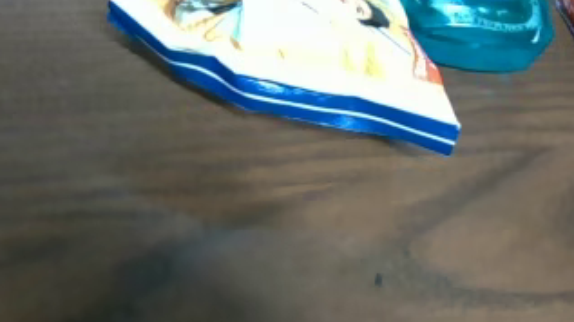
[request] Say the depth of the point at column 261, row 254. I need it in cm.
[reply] approximately 23.1 cm
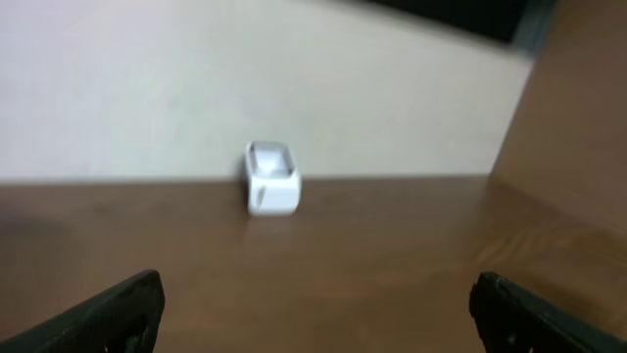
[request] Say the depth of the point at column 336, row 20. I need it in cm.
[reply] approximately 60.5 cm
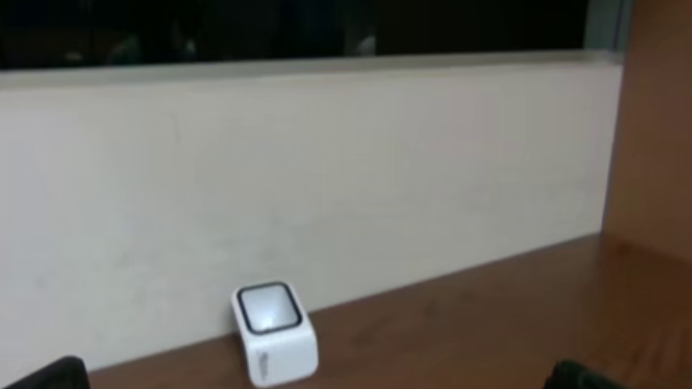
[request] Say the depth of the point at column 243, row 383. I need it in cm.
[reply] approximately 56.8 cm
